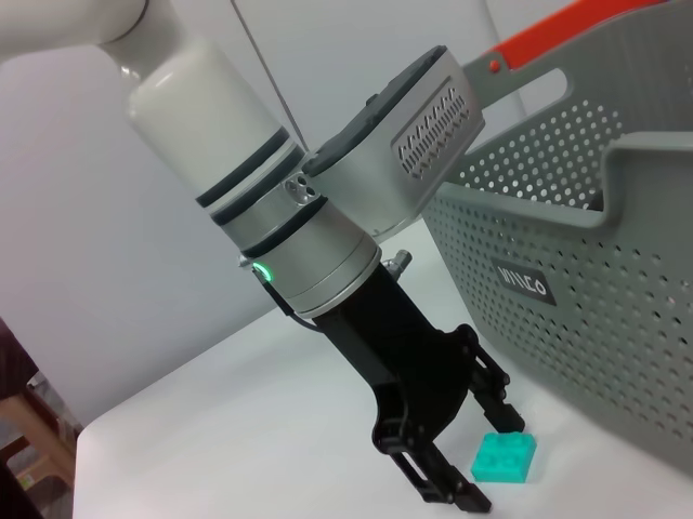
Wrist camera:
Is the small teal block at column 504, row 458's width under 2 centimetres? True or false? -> False.
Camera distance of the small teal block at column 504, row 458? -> From the lens, the small teal block at column 504, row 458 is about 38.1 centimetres away.
